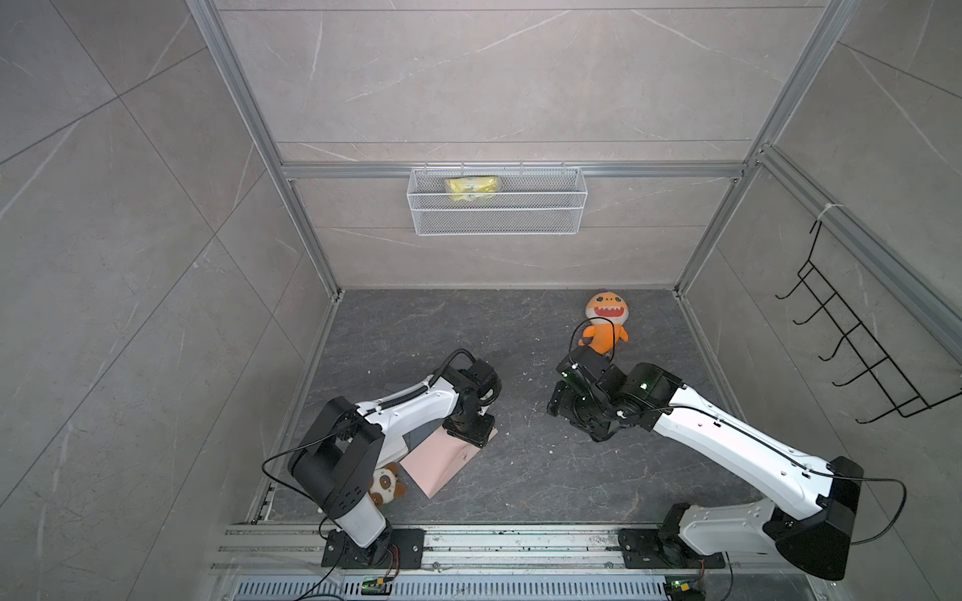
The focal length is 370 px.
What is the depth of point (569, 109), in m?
0.834
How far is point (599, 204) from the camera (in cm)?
102.7
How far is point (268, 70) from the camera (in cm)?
77.9
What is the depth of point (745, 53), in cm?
76.4
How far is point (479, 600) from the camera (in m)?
0.703
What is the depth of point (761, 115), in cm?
85.3
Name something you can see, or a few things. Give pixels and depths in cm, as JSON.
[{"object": "black wire hook rack", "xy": [907, 402], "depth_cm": 59.0}, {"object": "yellow packet in basket", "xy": [474, 190], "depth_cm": 85.3}, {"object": "aluminium rail base", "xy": [252, 563], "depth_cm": 74.7}]
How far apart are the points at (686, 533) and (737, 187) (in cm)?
84.8
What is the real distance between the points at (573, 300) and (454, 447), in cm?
60.6
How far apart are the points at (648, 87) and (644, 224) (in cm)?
37.2
